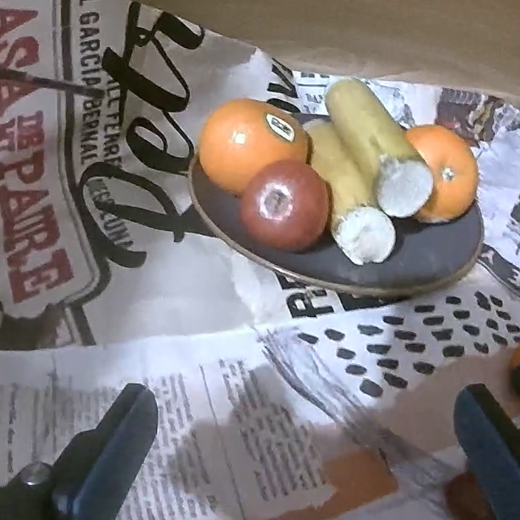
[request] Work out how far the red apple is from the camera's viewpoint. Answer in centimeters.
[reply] 20.3
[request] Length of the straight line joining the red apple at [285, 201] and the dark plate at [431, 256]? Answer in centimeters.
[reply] 9.9
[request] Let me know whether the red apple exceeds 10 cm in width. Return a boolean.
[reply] False
